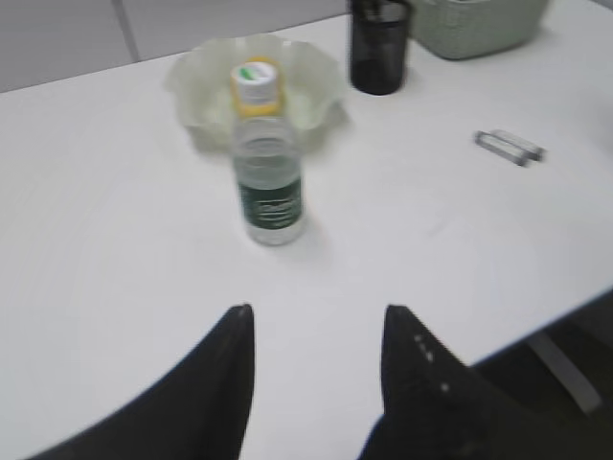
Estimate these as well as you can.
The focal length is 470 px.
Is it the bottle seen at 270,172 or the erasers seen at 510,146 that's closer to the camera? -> The bottle.
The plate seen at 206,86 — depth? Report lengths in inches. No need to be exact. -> 23 inches.
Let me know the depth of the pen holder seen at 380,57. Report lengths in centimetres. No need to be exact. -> 59 centimetres.
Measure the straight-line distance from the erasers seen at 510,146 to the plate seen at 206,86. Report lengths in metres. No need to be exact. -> 0.37 metres.
